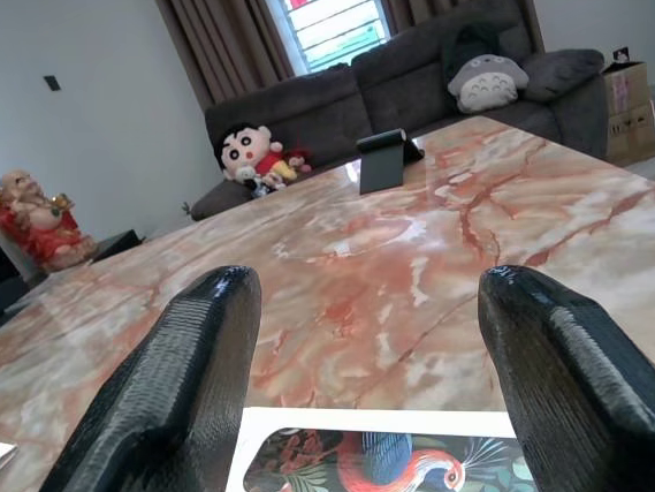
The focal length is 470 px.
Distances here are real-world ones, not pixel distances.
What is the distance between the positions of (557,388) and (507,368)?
0.023 m

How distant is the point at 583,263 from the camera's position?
310 millimetres

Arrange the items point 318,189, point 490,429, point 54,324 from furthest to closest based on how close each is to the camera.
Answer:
point 318,189 > point 54,324 > point 490,429

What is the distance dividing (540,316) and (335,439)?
15.0 centimetres

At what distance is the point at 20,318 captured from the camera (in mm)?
784

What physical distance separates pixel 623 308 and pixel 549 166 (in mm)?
263

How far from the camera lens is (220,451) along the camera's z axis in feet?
0.238

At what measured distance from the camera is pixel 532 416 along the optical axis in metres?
0.079

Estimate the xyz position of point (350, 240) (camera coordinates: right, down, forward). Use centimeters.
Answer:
(2.5, -0.6, 51.4)

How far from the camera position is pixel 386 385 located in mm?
275

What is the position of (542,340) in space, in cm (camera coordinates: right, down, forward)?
(3.3, 1.5, 7.2)

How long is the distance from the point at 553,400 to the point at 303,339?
30.1cm

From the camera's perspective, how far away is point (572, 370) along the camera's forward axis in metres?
0.064

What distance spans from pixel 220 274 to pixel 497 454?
5.11 inches

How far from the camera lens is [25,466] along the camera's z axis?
35.1 centimetres

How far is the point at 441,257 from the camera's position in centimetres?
39.3

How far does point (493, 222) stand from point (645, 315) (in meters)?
0.181

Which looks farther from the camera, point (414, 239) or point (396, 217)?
point (396, 217)

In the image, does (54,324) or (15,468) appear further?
(54,324)

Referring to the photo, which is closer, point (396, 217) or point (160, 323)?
point (160, 323)

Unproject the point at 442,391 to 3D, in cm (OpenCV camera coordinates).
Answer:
(6.2, 7.9, 25.2)

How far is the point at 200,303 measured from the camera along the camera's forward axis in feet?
0.245

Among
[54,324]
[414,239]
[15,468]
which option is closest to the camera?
[15,468]
